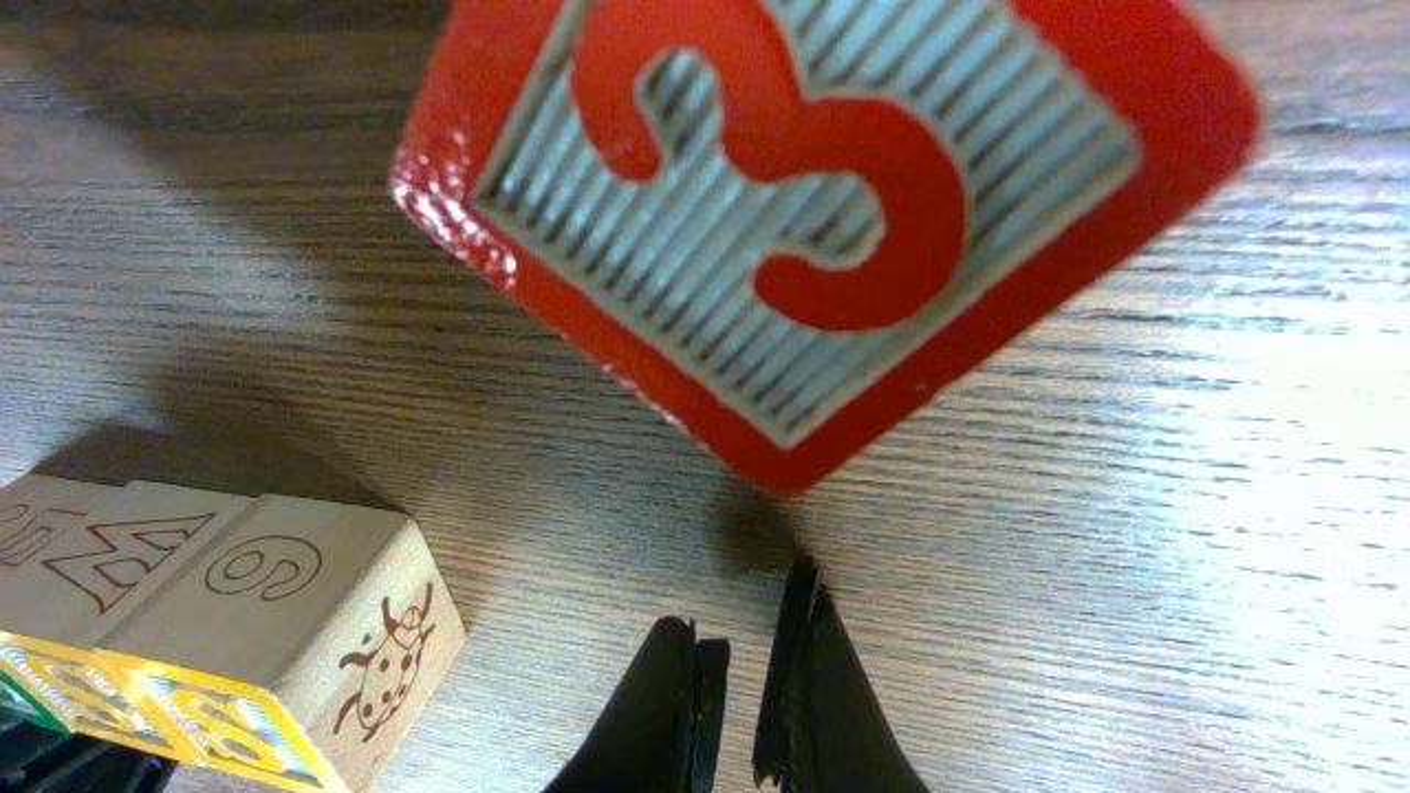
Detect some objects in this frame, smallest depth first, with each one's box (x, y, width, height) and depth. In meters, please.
wooden toy block: [97, 496, 368, 295], 0.091 m
wooden toy block: [0, 482, 251, 278], 0.106 m

